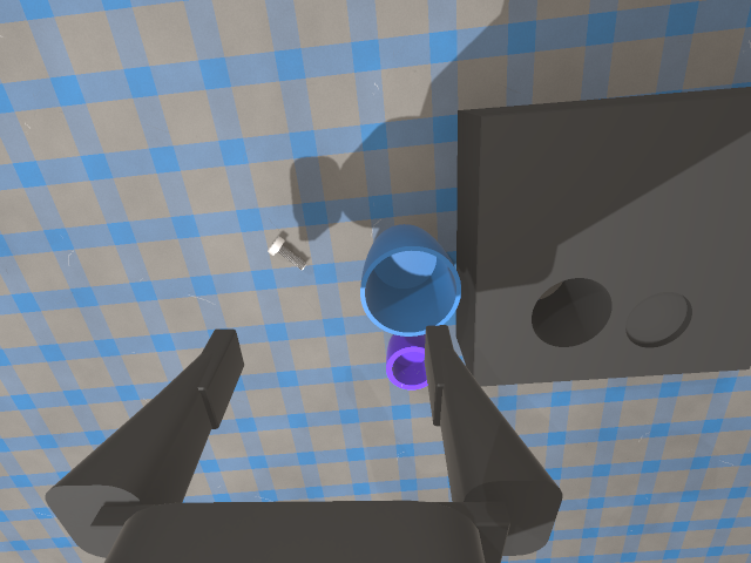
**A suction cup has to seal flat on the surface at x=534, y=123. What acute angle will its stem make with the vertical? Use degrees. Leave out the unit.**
0

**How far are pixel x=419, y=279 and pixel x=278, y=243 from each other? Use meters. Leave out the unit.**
0.086

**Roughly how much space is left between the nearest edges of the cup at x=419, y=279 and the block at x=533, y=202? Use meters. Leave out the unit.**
0.007

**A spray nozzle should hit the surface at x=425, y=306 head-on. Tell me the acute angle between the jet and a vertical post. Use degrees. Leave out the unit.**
86

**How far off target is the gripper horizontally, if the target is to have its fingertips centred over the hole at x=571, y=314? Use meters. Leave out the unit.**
0.117

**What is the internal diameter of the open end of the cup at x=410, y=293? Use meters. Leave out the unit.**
0.045

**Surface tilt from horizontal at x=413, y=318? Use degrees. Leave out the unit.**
87

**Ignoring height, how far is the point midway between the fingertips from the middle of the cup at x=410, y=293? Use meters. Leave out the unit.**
0.036

